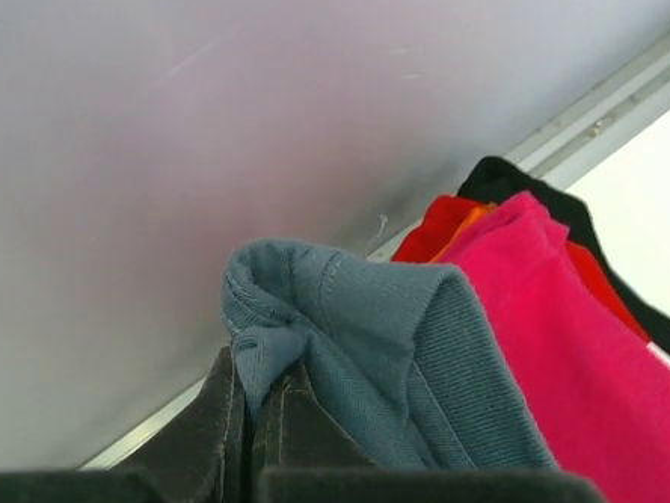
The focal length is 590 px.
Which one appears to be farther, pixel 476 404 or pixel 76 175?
pixel 76 175

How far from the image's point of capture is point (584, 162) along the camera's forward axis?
1.406ft

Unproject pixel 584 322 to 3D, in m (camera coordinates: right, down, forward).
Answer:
(0.112, 0.032, 0.270)

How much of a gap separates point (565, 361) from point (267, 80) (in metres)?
0.17

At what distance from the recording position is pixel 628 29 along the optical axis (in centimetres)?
43.1

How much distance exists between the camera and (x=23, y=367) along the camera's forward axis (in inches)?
10.69

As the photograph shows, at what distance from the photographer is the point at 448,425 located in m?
0.13

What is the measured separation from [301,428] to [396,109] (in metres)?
0.24

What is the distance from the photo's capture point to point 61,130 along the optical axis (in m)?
0.18

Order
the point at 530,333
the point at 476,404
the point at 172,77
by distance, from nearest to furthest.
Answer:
the point at 476,404
the point at 172,77
the point at 530,333

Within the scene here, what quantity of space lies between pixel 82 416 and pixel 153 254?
154 millimetres

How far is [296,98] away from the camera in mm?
248

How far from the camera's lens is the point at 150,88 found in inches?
7.61

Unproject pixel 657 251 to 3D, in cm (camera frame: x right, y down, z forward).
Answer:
(20.5, 0.1, 39.0)

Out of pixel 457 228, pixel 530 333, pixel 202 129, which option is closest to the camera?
pixel 202 129

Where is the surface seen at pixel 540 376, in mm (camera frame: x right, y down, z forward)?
(91, 56, 263)

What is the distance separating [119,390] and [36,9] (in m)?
0.27

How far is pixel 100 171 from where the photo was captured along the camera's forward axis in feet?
0.68

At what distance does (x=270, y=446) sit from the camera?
83 mm

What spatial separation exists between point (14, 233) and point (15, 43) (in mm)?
76

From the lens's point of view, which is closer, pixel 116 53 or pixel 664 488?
pixel 116 53

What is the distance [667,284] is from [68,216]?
0.35 metres

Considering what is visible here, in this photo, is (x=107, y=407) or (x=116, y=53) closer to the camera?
(x=116, y=53)
